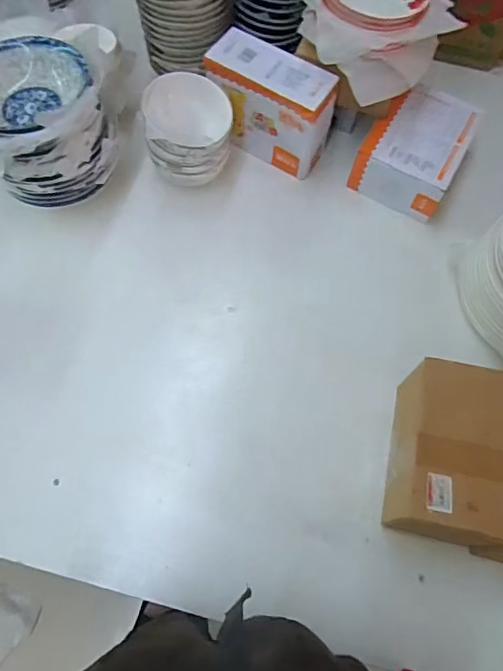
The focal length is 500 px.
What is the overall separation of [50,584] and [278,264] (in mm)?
895

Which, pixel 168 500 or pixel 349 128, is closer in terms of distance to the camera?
pixel 168 500

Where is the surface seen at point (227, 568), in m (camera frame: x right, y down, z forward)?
(-0.036, 0.344, 0.738)

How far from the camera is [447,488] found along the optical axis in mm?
638

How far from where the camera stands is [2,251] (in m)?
0.905

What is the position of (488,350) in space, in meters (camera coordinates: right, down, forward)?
(0.391, 0.024, 0.823)

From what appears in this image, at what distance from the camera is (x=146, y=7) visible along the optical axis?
35.92 inches

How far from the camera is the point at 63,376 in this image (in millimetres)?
836

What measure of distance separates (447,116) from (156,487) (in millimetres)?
844

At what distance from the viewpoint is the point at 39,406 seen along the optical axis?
32.24 inches

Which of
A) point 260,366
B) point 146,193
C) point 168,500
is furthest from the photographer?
point 146,193

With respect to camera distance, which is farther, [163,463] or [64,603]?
[64,603]

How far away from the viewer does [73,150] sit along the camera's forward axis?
783mm

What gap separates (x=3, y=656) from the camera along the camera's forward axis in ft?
3.565

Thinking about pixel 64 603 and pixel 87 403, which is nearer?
pixel 87 403

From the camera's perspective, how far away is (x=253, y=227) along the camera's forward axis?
974 mm

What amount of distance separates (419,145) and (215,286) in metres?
0.453

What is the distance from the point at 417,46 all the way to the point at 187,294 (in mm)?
594

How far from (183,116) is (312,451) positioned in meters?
0.609

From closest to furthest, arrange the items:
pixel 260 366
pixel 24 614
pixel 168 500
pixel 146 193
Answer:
pixel 168 500 < pixel 260 366 < pixel 146 193 < pixel 24 614

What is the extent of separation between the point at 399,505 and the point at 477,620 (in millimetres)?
223

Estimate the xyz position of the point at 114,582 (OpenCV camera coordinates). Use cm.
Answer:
(-19.6, 35.3, 71.5)

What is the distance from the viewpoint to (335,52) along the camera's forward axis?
79.3 cm
